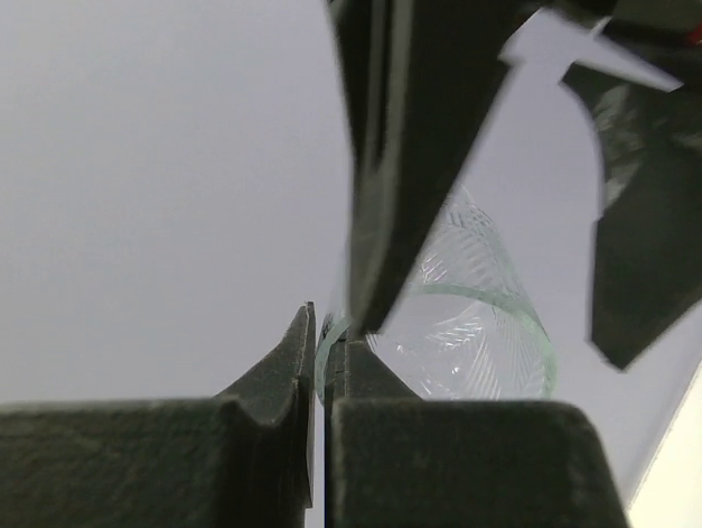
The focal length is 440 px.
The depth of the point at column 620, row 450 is 54.0 cm.
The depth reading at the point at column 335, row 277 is 45.2 cm.
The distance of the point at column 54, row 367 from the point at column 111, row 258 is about 13.1 cm.
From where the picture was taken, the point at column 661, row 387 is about 54.6 cm away.
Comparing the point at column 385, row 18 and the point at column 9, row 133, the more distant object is the point at column 9, row 133.
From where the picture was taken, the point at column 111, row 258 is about 43.9 cm away.
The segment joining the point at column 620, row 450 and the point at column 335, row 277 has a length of 42.8 cm.
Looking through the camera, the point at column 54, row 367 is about 45.0 cm away.
